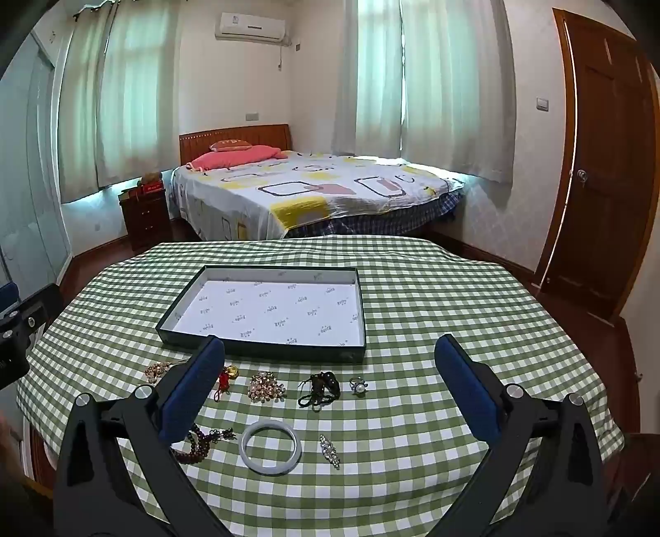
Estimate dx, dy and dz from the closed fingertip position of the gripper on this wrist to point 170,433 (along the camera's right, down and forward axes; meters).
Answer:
(-0.051, 0.016, -0.074)

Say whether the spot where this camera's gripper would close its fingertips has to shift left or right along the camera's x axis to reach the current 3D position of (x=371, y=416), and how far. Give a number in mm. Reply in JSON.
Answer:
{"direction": "right", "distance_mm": 49}

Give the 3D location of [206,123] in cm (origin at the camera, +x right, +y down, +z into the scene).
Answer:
(-133.8, -153.6, 219.0)

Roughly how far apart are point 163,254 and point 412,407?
0.748m

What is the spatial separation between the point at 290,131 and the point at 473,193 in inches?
90.51

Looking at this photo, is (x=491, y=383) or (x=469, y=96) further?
(x=469, y=96)

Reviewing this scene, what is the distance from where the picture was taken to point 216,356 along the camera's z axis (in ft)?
0.315

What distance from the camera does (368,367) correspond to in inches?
13.20

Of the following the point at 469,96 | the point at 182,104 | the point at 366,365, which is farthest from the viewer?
the point at 182,104

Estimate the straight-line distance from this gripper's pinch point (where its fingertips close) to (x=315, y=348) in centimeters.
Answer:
20.8

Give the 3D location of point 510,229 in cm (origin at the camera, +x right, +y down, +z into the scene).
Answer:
(125.5, -25.8, 143.9)

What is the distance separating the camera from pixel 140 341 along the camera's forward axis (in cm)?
34.4

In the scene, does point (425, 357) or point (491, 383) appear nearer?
point (491, 383)

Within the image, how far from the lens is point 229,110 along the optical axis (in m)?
2.297

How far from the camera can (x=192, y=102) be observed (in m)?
1.982

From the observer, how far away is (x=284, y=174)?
1381mm

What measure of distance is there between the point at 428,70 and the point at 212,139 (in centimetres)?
217.1

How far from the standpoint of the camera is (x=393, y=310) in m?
0.445

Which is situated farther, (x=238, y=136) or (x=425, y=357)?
(x=238, y=136)

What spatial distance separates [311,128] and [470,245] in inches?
81.46

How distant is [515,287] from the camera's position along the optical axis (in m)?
0.499

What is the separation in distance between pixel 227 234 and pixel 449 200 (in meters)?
1.329

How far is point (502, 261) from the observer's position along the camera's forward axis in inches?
60.83

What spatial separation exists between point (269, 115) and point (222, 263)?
2768 mm

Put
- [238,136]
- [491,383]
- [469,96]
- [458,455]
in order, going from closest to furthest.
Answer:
1. [491,383]
2. [458,455]
3. [469,96]
4. [238,136]

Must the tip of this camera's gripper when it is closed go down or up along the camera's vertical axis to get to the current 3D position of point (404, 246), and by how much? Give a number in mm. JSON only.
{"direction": "up", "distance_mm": 94}

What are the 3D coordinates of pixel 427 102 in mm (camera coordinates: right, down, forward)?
(704, -1191, 1477)
